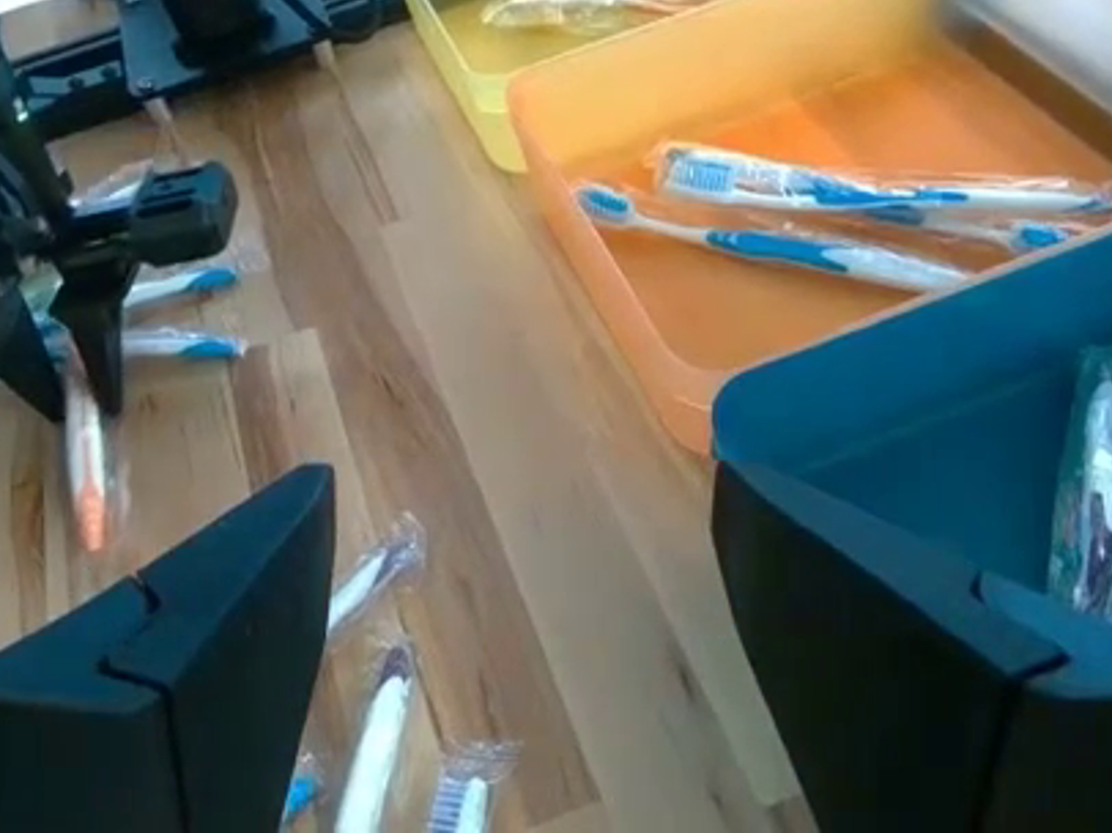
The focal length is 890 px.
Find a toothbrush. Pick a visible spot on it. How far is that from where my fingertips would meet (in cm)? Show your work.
Where the fingertips would meet: pixel (541, 491), depth: about 10.9 cm
Toothbrush: pixel (708, 176), depth: about 39.8 cm
Forward = object depth - fingertip depth = 39.8 - 10.9 = 28.9 cm
Right of the fingertips: about 10.3 cm
Down from the fingertips: about -9.2 cm
Straight-line distance = sqrt(forward^2 + right^2 + down^2) = sqrt(28.9^2 + 10.3^2 + (-9.2)^2) = 32.0 cm
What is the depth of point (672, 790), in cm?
26.4
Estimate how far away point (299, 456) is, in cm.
36.6
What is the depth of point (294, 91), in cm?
52.8
